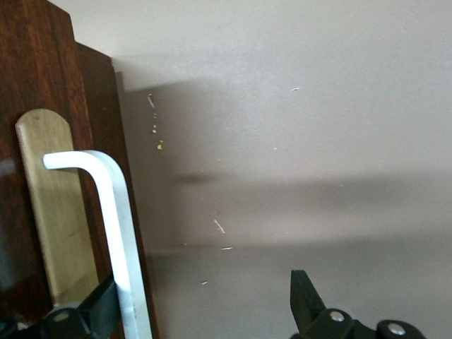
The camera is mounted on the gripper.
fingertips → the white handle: 88mm.
